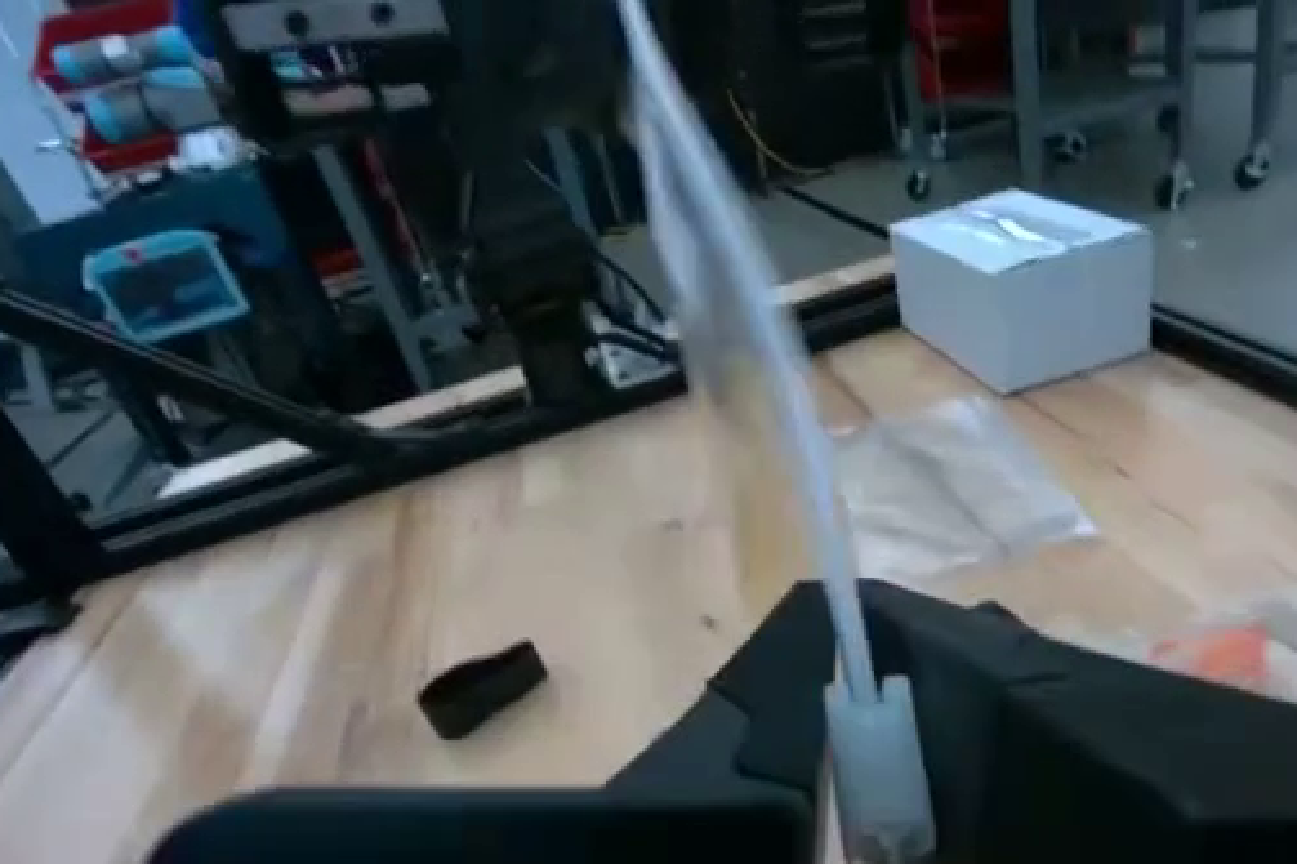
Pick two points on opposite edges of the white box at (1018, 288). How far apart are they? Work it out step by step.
Real span ≈ 17.9 cm
Opposite edges: (903, 323), (1150, 248)
Apparent span = sqrt((1150 - 903)^2 + (323 - 248)^2) = 258 px
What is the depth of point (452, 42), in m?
0.211
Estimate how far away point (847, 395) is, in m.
0.565
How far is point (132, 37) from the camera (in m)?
2.078
